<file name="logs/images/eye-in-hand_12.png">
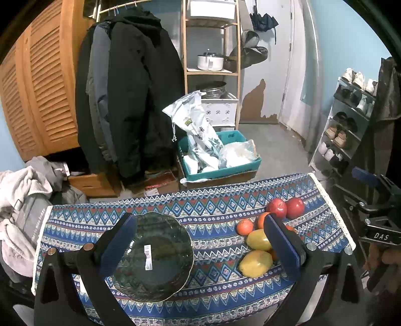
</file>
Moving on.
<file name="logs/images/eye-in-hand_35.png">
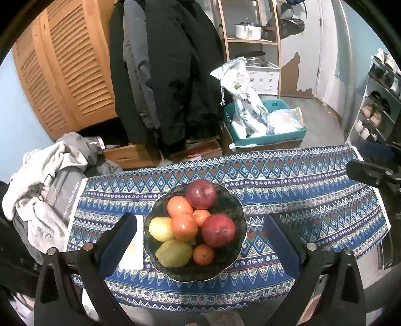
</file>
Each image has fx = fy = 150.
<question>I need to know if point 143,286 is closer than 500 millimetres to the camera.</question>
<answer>yes</answer>
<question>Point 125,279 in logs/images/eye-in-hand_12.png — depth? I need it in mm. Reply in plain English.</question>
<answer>Point 125,279 in logs/images/eye-in-hand_12.png lies at roughly 289 millimetres from the camera.</answer>
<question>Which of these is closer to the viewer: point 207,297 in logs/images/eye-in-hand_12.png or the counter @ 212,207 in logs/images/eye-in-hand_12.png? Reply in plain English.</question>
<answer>When point 207,297 in logs/images/eye-in-hand_12.png and the counter @ 212,207 in logs/images/eye-in-hand_12.png are compared by distance to the camera, the closer is point 207,297 in logs/images/eye-in-hand_12.png.</answer>
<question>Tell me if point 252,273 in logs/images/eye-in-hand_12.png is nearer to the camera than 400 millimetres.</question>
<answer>yes</answer>
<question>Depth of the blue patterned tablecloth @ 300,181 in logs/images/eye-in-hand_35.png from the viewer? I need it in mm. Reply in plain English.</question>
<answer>The distance from the camera to the blue patterned tablecloth @ 300,181 in logs/images/eye-in-hand_35.png comes out to 401 millimetres.</answer>
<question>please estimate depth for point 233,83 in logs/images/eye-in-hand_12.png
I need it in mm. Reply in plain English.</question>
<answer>From where the picture was taken, point 233,83 in logs/images/eye-in-hand_12.png is about 958 millimetres away.</answer>
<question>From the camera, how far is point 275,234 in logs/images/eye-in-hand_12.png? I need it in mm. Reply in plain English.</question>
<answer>From the lens, point 275,234 in logs/images/eye-in-hand_12.png is about 87 millimetres away.</answer>
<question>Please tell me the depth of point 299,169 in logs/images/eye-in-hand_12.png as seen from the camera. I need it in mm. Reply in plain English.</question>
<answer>The estimated depth of point 299,169 in logs/images/eye-in-hand_12.png from the camera is 1176 millimetres.</answer>
